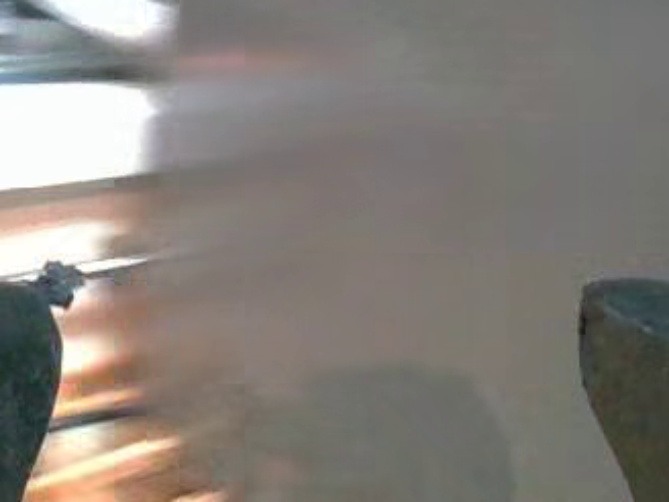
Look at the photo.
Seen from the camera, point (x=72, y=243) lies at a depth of 45.7 cm.
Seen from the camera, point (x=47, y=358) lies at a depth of 9.0 cm.
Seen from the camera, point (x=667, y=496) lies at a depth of 8.6 cm.
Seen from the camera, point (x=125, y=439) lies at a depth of 44.8 cm.
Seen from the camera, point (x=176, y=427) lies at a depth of 41.5 cm.
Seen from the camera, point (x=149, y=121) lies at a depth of 37.5 cm.
